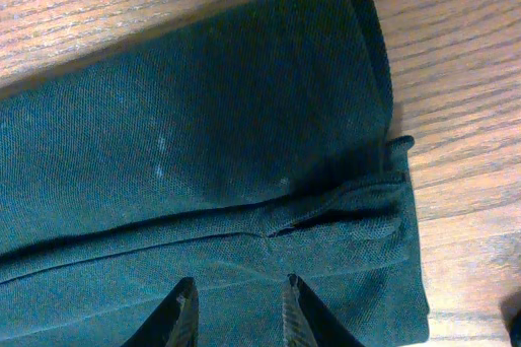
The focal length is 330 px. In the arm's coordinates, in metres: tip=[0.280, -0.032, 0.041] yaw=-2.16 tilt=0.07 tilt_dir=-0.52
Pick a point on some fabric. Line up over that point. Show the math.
Fabric: at (195, 161)
Where the gripper would land: (239, 221)
Offset right in the picture ~ -0.017 m
Offset up in the picture ~ 0.027 m
Picture right, in the arm's axes = (cos(yaw), sin(yaw)) = (cos(-2.16), sin(-2.16)) = (-0.556, -0.831)
Picture up, in the arm's axes = (-sin(yaw), cos(yaw)) = (0.831, -0.556)
Move = offset right * picture right + offset up * picture up = -0.017 * (-0.556, -0.831) + 0.027 * (0.831, -0.556) = (0.032, -0.001) m
Goal = tip + move = (0.280, -0.032) + (0.032, -0.001) = (0.312, -0.033) m
Distance to move = sqrt(0.032**2 + (-0.001)**2) = 0.032 m
Lined up to begin with (within 0.02 m)? 0.032 >= 0.02, so no
